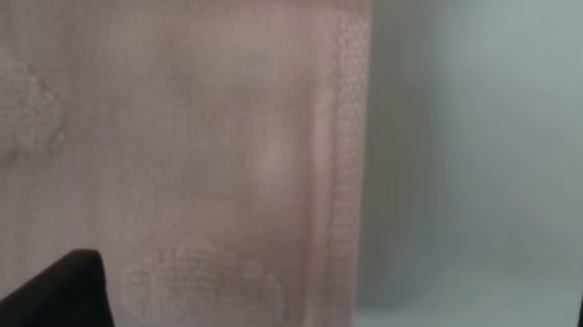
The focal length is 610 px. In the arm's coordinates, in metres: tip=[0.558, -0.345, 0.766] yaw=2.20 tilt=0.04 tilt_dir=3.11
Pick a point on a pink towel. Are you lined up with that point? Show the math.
Pink towel: at (184, 6)
Going straight down, the gripper lands at: (340, 228)
Gap right in the image ≈ -0.032 m
Gap up in the image ≈ 0.048 m
Image right, in the arm's axes = (cos(yaw), sin(yaw)) = (cos(2.20), sin(2.20)) = (-0.589, 0.808)
Image up, in the arm's axes = (-sin(yaw), cos(yaw)) = (-0.808, -0.589)
Move = gap right × image right + gap up × image up = -0.032 × (-0.589, 0.808) + 0.048 × (-0.808, -0.589) = (-0.020, -0.054) m
Goal = tip + move = (0.558, -0.345) + (-0.020, -0.054) = (0.538, -0.399) m
Length of the move = √((-0.020)² + (-0.054)²) = 0.058 m
Lined up (within 0.02 m)? 0.058 ≥ 0.02, so no
